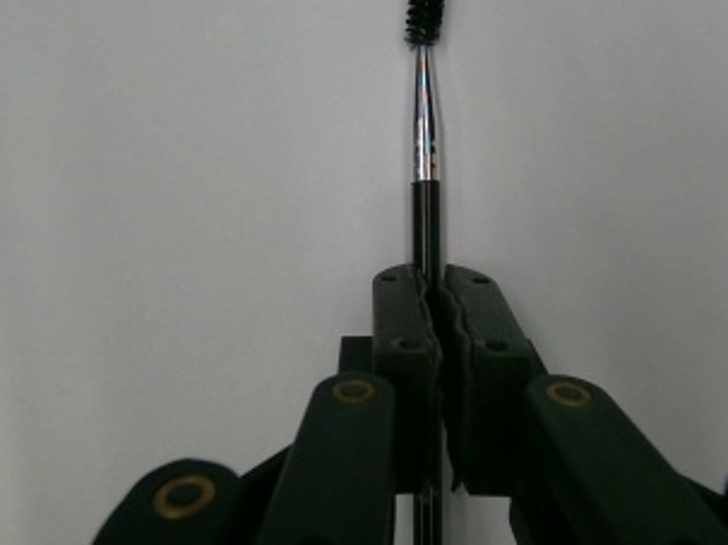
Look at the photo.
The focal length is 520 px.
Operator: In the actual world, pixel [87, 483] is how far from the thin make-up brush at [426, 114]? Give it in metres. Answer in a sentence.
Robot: The distance from pixel [87, 483] to the thin make-up brush at [426, 114] is 0.105 meters.
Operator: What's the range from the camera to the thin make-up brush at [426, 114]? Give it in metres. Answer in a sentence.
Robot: The range from the camera to the thin make-up brush at [426, 114] is 0.109 meters.
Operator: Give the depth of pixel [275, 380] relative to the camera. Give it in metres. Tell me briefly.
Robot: The scene depth at pixel [275, 380] is 0.108 meters.
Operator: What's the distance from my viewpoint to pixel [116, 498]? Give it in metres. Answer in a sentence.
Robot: Seen from the camera, pixel [116, 498] lies at a depth of 0.109 meters.
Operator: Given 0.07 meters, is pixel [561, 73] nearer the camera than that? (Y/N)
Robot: N
